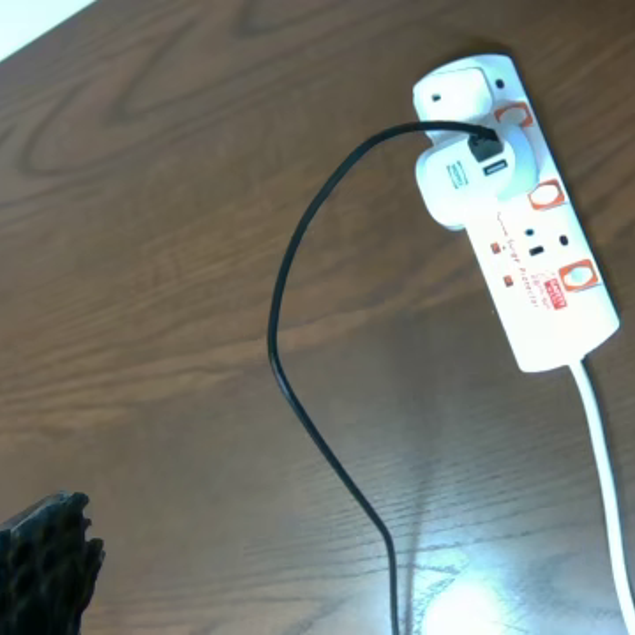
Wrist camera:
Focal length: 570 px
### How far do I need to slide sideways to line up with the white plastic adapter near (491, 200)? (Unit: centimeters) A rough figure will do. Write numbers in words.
right by eight centimetres

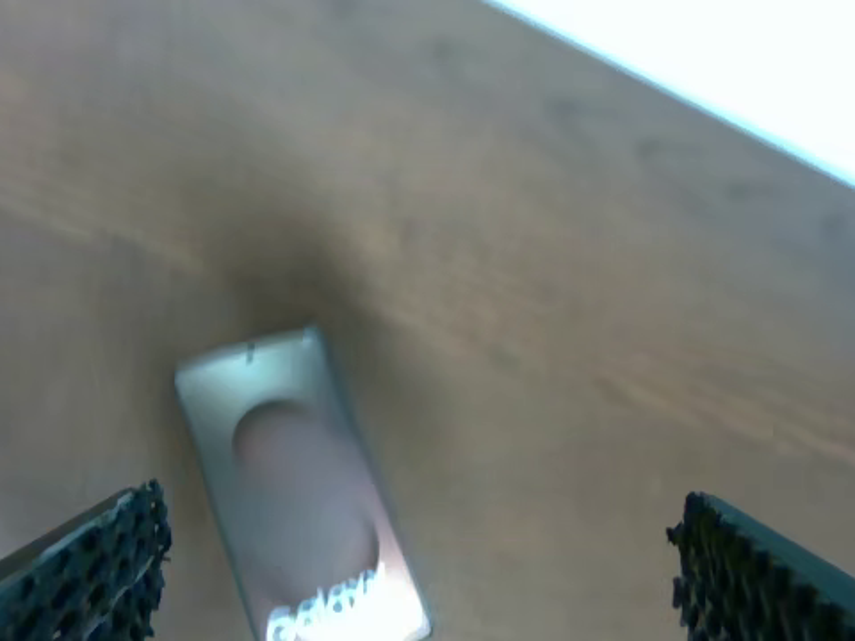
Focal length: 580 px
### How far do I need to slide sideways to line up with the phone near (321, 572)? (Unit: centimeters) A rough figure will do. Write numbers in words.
left by five centimetres

